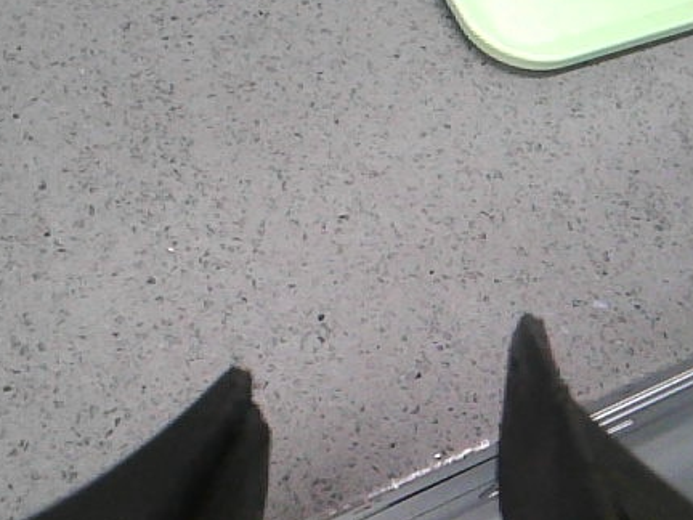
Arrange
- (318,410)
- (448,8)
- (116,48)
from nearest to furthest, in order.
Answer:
1. (318,410)
2. (116,48)
3. (448,8)

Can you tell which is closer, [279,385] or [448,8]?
[279,385]

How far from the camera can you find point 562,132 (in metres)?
0.323

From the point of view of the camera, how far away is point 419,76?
1.085 feet

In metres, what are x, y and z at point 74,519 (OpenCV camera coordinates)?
(-0.026, 0.025, 0.079)

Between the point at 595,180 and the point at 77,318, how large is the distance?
203 millimetres

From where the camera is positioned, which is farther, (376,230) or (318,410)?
(376,230)

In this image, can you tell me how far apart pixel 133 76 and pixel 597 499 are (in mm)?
278

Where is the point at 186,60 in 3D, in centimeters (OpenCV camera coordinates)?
(-6.4, -8.1, 32.4)

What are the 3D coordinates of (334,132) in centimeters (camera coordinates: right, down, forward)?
(-0.5, -5.1, 31.5)

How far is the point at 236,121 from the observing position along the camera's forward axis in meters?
0.314

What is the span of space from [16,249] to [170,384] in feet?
0.242

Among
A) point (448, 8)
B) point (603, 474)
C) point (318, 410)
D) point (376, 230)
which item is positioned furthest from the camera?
point (448, 8)

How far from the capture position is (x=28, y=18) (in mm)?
327

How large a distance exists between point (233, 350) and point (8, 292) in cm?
7.8

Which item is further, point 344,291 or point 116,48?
point 116,48

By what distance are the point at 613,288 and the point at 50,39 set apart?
9.53 inches

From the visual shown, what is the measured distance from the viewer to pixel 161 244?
288 mm

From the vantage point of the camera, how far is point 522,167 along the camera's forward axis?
12.38 inches

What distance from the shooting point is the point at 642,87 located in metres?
0.338

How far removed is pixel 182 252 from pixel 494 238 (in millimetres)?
117

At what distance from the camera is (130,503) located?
0.082 meters

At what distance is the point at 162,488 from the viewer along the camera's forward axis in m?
0.085
